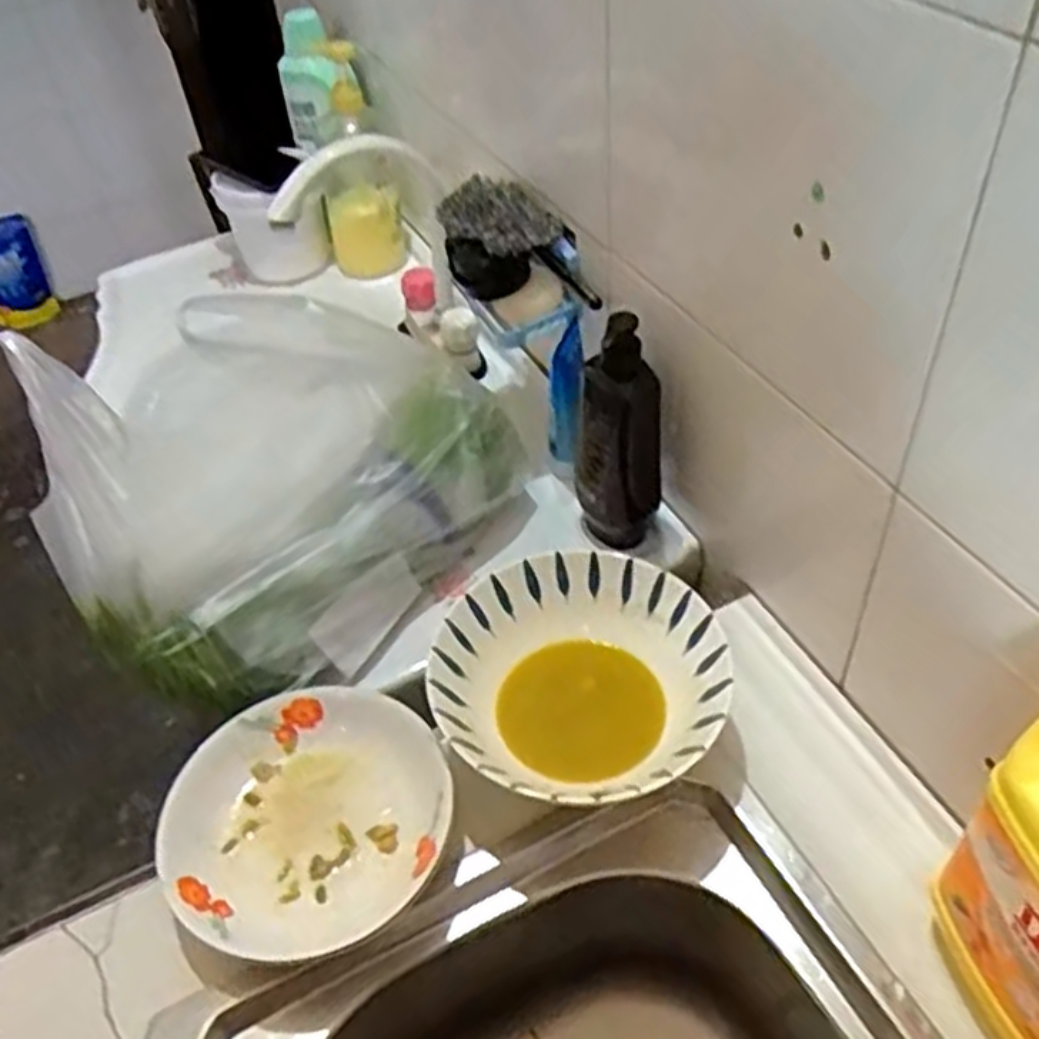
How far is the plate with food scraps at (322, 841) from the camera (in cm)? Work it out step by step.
Edges: (158, 825), (452, 825)
Real span ~ 19.5 cm
Span in pixels = 452 - 158 = 294 px
Focal length ~ 960 px
Distance = focal length * real span / span in pixels = 960 * 19.5 / 294 = 63.7 cm
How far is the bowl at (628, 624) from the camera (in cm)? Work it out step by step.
Edges: (424, 677), (734, 677)
Real span ~ 21.7 cm
Span in pixels = 734 - 424 = 310 px
Distance = focal length * real span / span in pixels = 960 * 21.7 / 310 = 67.2 cm
